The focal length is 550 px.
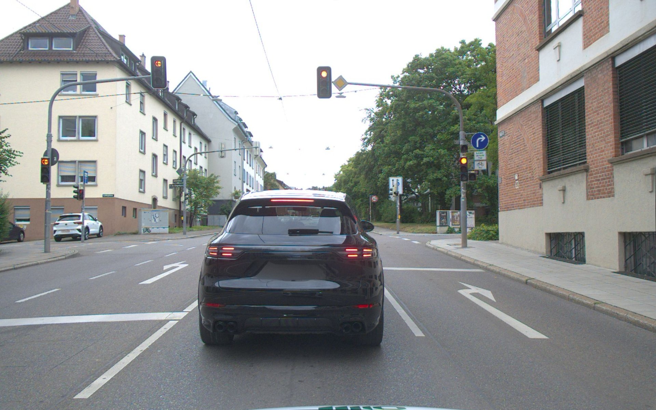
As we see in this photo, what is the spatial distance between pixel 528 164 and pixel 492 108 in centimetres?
758

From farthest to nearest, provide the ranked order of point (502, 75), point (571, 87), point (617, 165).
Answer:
point (502, 75) → point (571, 87) → point (617, 165)

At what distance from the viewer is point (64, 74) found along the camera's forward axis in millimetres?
37181

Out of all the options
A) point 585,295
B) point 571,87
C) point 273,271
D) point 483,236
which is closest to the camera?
point 273,271

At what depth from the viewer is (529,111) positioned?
17.2 meters

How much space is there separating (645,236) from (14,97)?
126ft

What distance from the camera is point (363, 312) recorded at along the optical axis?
5.37m

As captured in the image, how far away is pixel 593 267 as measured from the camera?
12719 mm

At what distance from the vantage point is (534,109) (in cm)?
1681

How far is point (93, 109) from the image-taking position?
3710 centimetres

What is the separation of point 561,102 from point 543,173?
209 centimetres

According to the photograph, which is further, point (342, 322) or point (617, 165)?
point (617, 165)

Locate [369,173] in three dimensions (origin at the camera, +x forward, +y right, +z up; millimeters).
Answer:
(55644, 3601, 2729)

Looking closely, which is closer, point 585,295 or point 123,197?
point 585,295

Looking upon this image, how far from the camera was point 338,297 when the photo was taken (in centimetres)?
531

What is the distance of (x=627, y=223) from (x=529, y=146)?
5.85m

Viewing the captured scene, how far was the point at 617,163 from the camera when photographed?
12.1 m

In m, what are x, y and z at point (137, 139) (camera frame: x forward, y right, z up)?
(41.21, -14.63, 4.43)

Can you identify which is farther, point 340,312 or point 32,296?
point 32,296

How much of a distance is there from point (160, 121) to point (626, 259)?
138 feet

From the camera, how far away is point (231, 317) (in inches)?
208

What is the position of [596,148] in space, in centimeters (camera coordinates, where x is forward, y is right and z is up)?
(1315, 627, 122)

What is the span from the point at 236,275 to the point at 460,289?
6070mm
